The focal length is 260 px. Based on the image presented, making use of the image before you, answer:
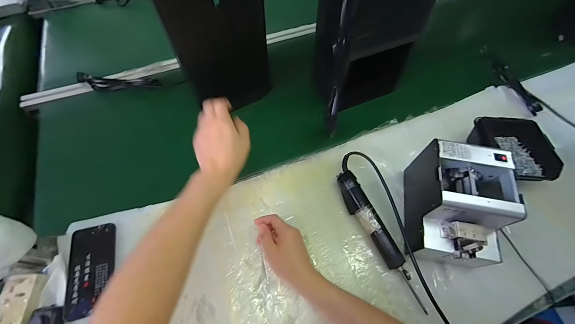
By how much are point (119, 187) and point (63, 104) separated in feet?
0.781

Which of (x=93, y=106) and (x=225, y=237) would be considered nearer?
(x=225, y=237)

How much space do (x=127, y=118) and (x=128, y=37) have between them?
34.9 cm

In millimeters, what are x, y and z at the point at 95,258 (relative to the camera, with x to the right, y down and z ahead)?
(-354, 178, 482)

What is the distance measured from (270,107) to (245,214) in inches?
14.59

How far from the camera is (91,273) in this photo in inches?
18.47

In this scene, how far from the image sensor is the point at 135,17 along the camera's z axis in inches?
34.63

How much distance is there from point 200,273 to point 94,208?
1.166 feet

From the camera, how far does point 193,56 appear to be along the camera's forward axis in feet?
1.694

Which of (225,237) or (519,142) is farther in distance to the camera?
(519,142)

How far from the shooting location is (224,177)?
1.307 ft

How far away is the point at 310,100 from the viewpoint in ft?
2.415

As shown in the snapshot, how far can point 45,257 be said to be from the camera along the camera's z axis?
0.473 meters

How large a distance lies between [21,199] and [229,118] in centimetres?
55.4

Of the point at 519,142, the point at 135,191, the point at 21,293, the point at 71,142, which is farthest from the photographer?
the point at 135,191

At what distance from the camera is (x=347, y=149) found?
0.611m

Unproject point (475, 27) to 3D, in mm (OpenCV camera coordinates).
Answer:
(836, -595, 1180)

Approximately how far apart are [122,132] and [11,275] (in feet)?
1.207

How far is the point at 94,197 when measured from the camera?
64.1 cm

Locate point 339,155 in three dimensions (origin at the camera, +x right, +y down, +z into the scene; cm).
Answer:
(12.0, -1.5, 60.2)

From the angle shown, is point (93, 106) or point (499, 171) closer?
point (499, 171)

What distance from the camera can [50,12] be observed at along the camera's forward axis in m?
0.896

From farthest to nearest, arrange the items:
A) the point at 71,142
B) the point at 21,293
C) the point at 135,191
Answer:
the point at 135,191, the point at 71,142, the point at 21,293
